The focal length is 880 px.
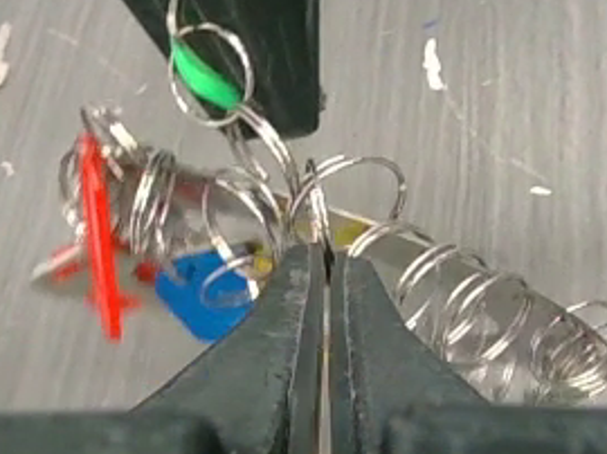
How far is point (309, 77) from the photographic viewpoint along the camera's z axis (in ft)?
0.559

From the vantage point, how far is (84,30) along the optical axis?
539 mm

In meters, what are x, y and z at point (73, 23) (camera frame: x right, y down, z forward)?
(-0.143, -0.127, 0.545)

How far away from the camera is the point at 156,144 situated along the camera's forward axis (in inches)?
18.72

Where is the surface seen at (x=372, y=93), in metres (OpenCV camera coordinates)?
(0.035, -0.068, 0.442)

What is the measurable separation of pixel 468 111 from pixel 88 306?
0.209 m

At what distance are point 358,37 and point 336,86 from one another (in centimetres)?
3.2

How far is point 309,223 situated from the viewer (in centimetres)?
16.0

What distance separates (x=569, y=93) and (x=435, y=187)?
0.077 metres

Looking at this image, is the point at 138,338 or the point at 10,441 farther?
the point at 138,338

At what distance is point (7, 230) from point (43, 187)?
30mm

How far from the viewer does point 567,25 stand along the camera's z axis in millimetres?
419

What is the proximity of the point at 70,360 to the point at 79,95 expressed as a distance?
0.537 feet

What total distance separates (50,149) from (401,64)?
0.675 feet

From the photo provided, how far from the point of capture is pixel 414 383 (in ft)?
0.292

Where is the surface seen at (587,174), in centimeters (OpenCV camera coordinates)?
(12.5, -2.3, 38.2)

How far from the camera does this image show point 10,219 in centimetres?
49.0

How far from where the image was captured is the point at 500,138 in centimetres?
40.5

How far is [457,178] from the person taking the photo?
403 mm
